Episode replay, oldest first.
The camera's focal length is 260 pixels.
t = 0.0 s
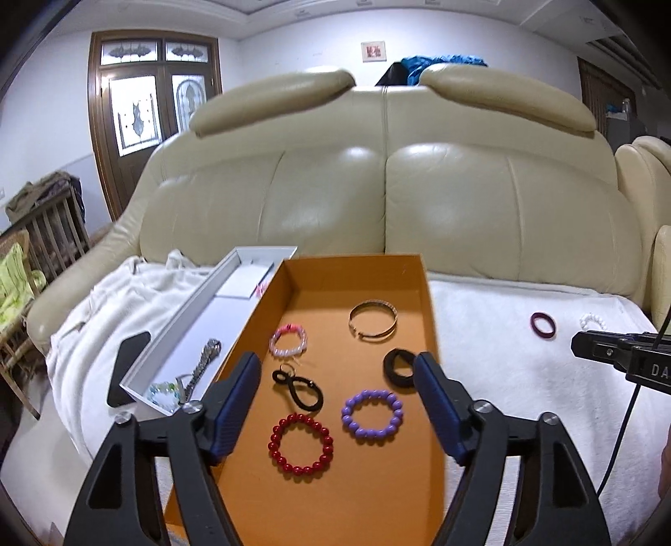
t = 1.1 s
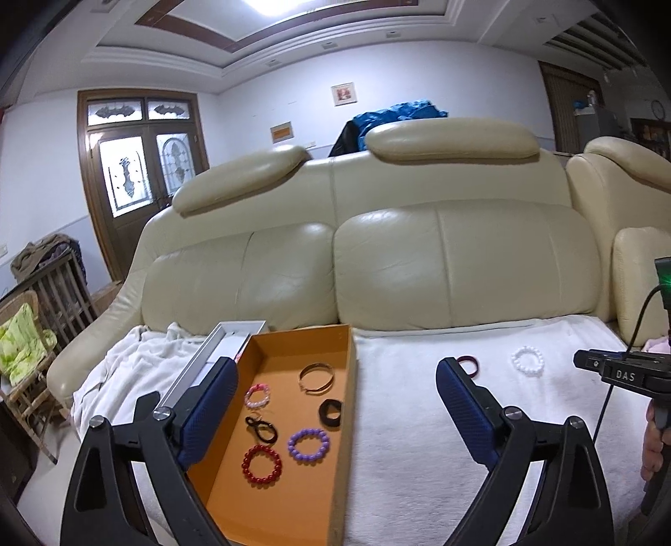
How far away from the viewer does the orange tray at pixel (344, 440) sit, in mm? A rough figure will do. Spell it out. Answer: Two hundred sixty-nine millimetres.
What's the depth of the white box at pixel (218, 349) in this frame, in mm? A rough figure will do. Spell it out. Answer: Five hundred fifty-one millimetres.
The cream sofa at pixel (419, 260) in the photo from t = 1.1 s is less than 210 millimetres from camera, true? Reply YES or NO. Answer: NO.
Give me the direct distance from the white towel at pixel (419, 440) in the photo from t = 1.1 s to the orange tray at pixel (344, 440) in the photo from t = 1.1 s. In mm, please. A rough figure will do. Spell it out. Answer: One hundred two millimetres.
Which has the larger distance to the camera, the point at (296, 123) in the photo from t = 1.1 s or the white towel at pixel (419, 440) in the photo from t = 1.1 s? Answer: The point at (296, 123) in the photo from t = 1.1 s.
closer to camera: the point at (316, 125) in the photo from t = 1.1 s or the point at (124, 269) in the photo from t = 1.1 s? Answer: The point at (124, 269) in the photo from t = 1.1 s.
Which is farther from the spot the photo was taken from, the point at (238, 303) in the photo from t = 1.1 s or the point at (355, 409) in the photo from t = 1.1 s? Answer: The point at (238, 303) in the photo from t = 1.1 s.
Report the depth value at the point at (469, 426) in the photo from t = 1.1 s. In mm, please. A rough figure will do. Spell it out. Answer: Seventy-five millimetres.
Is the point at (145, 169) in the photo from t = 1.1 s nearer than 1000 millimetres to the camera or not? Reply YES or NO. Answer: NO.
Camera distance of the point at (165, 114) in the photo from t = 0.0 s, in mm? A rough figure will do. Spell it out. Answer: Two thousand one hundred seventeen millimetres.
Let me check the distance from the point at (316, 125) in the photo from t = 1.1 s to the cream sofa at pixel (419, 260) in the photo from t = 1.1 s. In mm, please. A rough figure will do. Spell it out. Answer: Three thousand eight hundred eighty-two millimetres.
